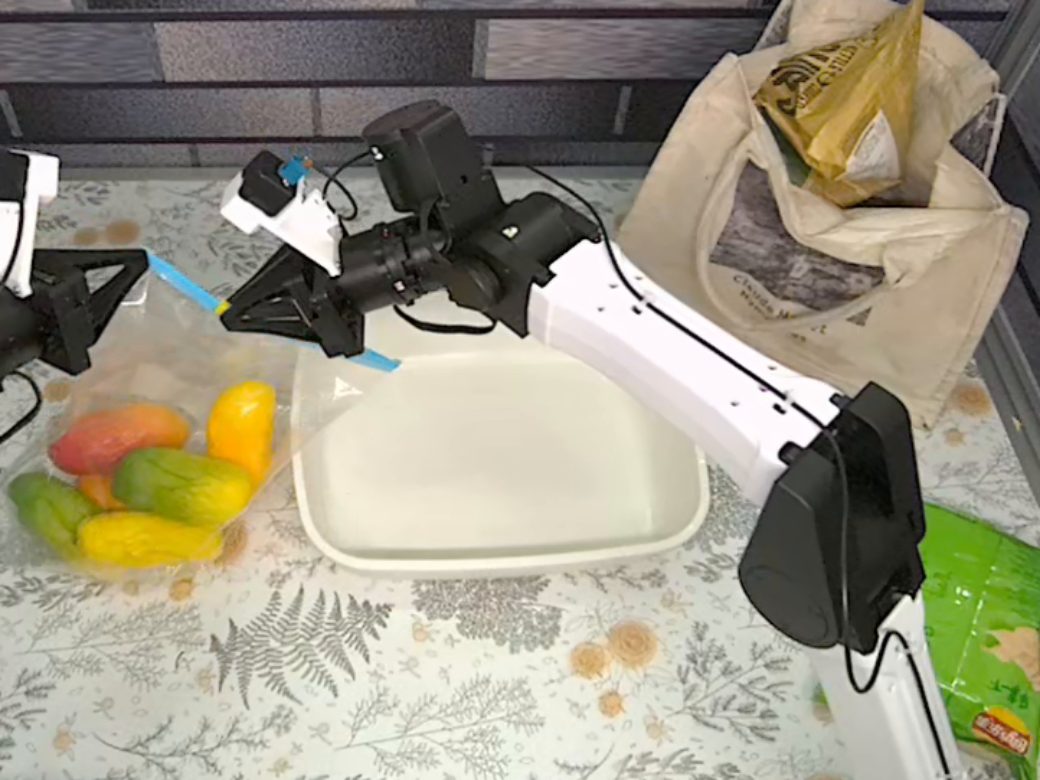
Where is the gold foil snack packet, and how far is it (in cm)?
(834, 108), 94.8 cm
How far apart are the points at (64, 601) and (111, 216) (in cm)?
45.5
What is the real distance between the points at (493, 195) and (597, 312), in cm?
12.7
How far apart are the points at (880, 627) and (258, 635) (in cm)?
51.2
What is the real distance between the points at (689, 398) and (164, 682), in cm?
53.1
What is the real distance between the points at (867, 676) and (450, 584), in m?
0.405
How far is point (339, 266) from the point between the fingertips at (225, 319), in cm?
10.8
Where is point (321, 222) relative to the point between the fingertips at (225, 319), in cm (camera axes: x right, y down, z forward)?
7.7, -6.9, -6.3
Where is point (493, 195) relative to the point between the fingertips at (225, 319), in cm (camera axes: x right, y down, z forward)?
19.2, -8.7, -8.1
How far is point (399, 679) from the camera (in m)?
0.870
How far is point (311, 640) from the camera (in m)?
0.889
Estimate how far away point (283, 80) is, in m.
1.183
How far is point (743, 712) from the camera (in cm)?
85.2
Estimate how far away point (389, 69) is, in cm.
117.1
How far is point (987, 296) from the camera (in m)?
0.930
